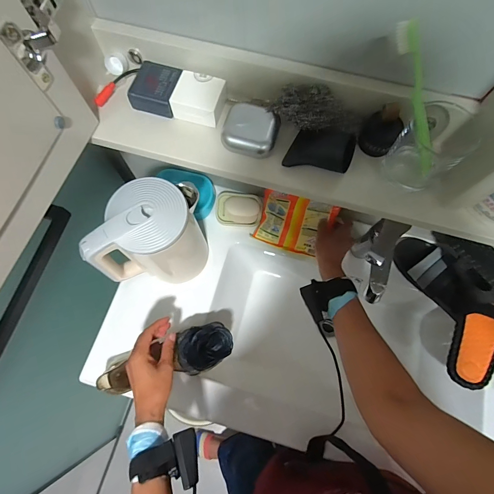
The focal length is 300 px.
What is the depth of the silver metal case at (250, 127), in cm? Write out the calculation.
Edges: (223, 123), (276, 139)
Physical size ≈ 7.2 cm
Size in pixels = √((276 − 223)² + (139 − 123)²) = 55 px
Distance = focal length × physical size / size in pixels = 300 × 7.2 / 55 = 39.3 cm
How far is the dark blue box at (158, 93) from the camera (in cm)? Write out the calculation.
Edges: (159, 64), (147, 113)
Physical size ≈ 6.9 cm
Size in pixels = √((159 − 147)² + (113 − 64)²) = 50 px
Distance = focal length × physical size / size in pixels = 300 × 6.9 / 50 = 41.4 cm
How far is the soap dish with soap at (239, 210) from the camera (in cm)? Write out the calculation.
Edges: (216, 208), (262, 208)
Physical size ≈ 10.9 cm
Size in pixels = 262 − 216 = 46 px
Distance = focal length × physical size / size in pixels = 300 × 10.9 / 46 = 71.1 cm
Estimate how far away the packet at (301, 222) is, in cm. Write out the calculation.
Edges: (264, 191), (338, 214)
Physical size ≈ 17.5 cm
Size in pixels = √((338 − 264)² + (214 − 191)²) = 77 px
Distance = focal length × physical size / size in pixels = 300 × 17.5 / 77 = 68.2 cm
